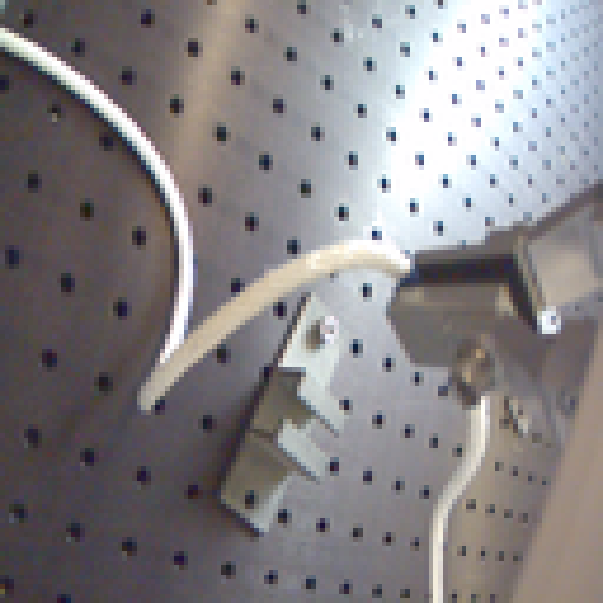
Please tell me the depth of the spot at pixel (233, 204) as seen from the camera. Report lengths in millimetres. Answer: 230
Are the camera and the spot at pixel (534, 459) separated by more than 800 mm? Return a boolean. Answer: false
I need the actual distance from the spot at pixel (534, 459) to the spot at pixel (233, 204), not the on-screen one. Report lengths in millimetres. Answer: 288
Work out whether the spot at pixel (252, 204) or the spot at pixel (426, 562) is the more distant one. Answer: spot at pixel (426, 562)
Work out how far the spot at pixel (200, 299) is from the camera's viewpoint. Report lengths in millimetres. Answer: 219
